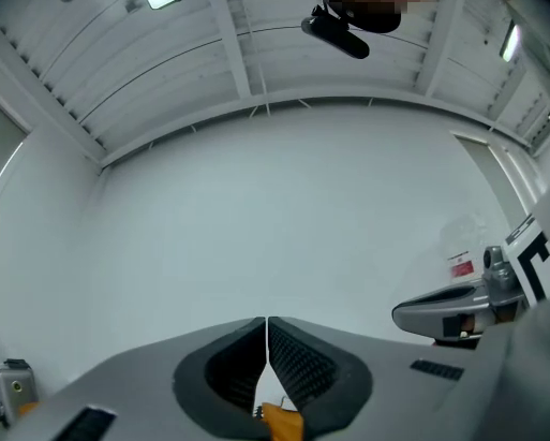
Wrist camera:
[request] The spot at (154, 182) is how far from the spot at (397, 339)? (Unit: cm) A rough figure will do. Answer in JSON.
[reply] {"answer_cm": 190}
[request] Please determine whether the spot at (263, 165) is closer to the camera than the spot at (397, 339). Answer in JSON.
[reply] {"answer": false}
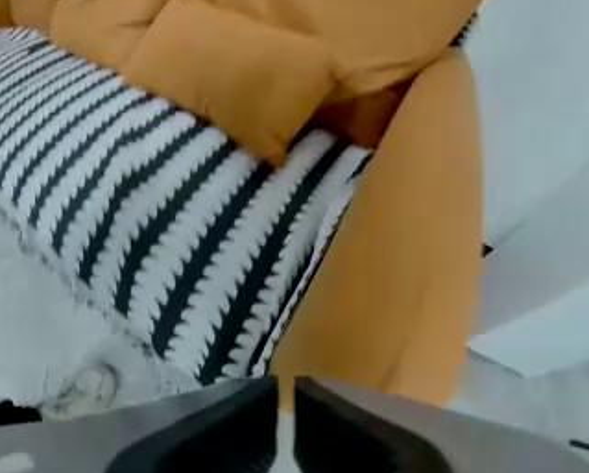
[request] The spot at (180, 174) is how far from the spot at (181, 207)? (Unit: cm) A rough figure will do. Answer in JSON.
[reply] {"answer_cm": 5}
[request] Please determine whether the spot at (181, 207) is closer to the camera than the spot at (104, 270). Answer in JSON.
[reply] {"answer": false}
